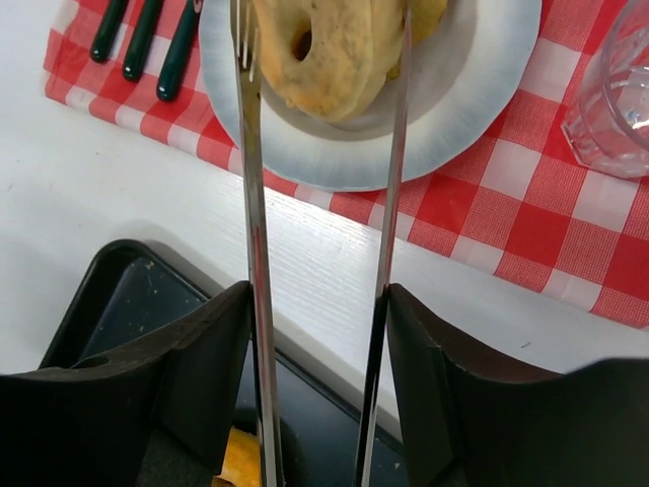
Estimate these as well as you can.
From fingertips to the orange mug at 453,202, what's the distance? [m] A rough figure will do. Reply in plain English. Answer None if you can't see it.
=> None
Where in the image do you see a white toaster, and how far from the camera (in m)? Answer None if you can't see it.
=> None
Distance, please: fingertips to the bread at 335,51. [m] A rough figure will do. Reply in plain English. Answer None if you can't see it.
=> I'd put it at 0.13 metres.
